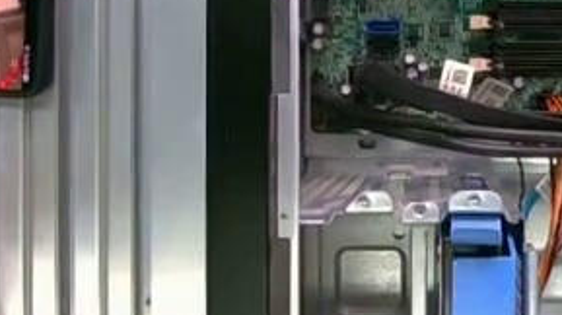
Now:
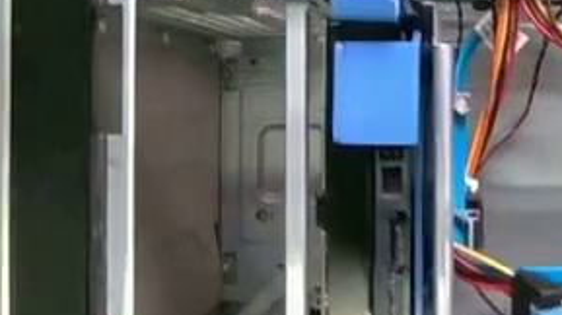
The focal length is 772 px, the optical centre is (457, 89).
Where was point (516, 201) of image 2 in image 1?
[559, 310]
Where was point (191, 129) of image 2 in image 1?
hidden
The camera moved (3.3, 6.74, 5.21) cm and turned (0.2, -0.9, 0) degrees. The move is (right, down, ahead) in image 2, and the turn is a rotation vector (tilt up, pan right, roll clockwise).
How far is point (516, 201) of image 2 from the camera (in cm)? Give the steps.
Match in image 1: (559, 310)
Lens distortion: small
With the camera's turn undone = (559, 310) rotated by (-0.2, 0.9, 0) degrees = (571, 313)
Parallax in y = 313 - 201 = 112 px
Pixels from centre = 313 - 89 = 224 px
Depth = (focal length * move down - pixels from centre * move ahead) / parallax = (772 * 6.74 - 224 * 5.21) / 112 = (5203.28 - 1167.04) / 112 = 4036.24 / 112 = 36.0 cm
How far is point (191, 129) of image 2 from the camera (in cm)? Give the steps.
Match in image 1: hidden, so can't triangulate
Depth by eye ≈ 30.5 cm
